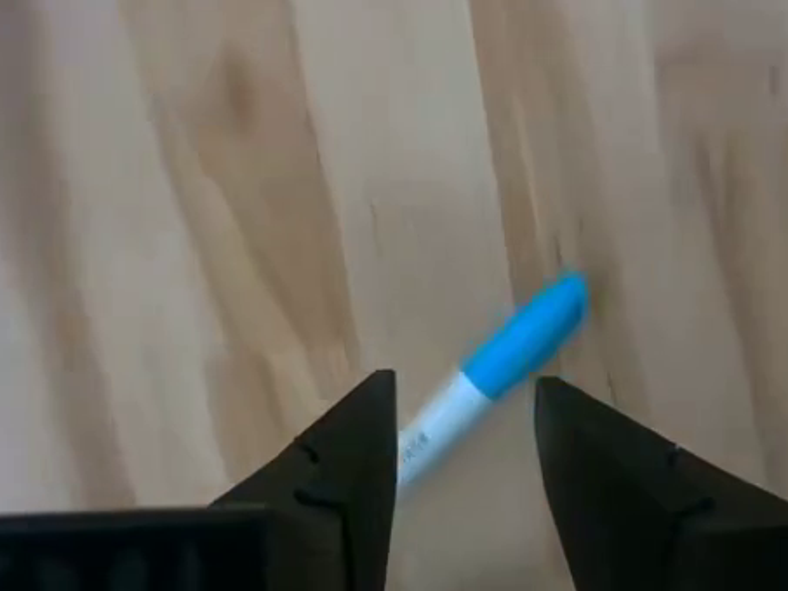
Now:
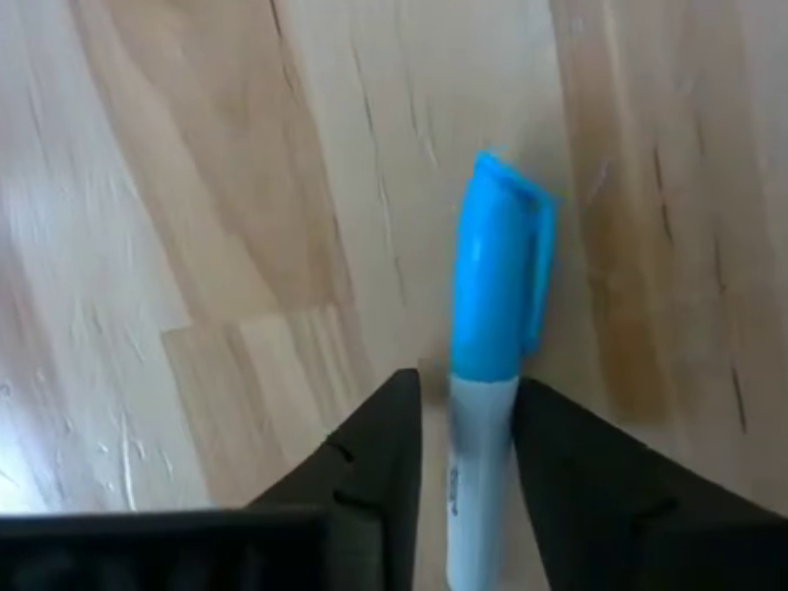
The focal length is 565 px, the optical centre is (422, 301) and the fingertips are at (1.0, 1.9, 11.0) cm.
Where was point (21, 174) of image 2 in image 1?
[96, 244]
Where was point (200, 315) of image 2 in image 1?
[236, 348]
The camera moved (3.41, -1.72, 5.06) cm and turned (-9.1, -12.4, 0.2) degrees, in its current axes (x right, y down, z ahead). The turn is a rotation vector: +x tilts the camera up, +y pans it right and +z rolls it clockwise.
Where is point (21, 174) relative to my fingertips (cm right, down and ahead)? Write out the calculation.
Same point in image 1: (96, 244)
Lens distortion: small
Corrected for the turn = (96, 244) rotated by (9.1, 12.4, -0.2) degrees = (236, 161)
Shift in x = 236 - 21 = 215 px
Pixels from centre = 236 - 422 = -186 px
Depth = (focal length * move right - pixels from centre * move ahead) / shift = (565 * 3.41 - (-186) * 5.06) / 215 = (1926.65 - (-941.16)) / 215 = 2867.81 / 215 = 13.3 cm
Right of the camera ≈ -9.6 cm
Down from the camera ≈ -3.0 cm
Offset = (right, down, depth) - fingertips = (-9.6, -3.0, 13.3) - (1.0, 1.9, 11.0) = (-10.6, -4.9, 2.3) cm
Between the fingers? no
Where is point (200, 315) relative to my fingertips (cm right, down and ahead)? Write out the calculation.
Same point in image 1: (236, 348)
Lens distortion: small
Corrected for the turn = (236, 348) rotated by (9.1, 12.4, -0.2) degrees = (365, 258)
Shift in x = 365 - 200 = 165 px
Pixels from centre = 365 - 422 = -57 px
Depth = (focal length * move right - pixels from centre * move ahead) / shift = (565 * 3.41 - (-57) * 5.06) / 165 = (1926.65 - (-288.42)) / 165 = 2215.07 / 165 = 13.4 cm
Right of the camera = (x - centre x) * depth / focal length = (200 - 422) * 13.4 / 565 = -5.3 cm
Down from the camera = (y - centre y) * depth / focal length = (315 - 301) * 13.4 / 565 = 0.3 cm
Offset = (right, down, depth) - fingertips = (-5.3, 0.3, 13.4) - (1.0, 1.9, 11.0) = (-6.3, -1.6, 2.4) cm
Between the fingers? no
